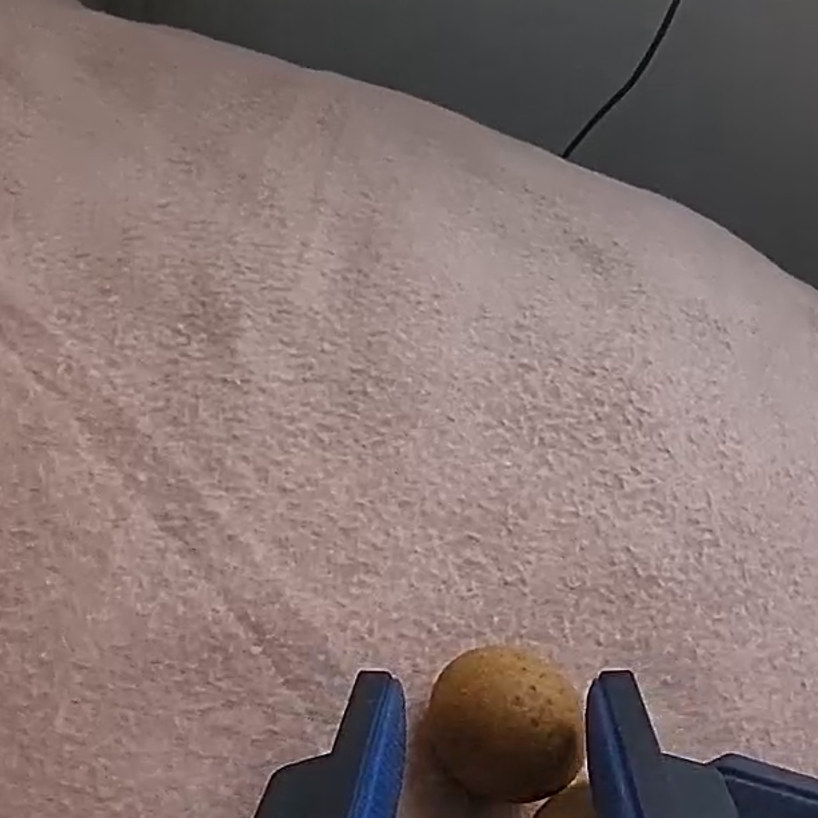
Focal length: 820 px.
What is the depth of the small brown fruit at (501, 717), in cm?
13.8
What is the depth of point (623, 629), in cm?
16.6
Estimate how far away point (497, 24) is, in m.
0.356
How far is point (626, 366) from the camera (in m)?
0.214
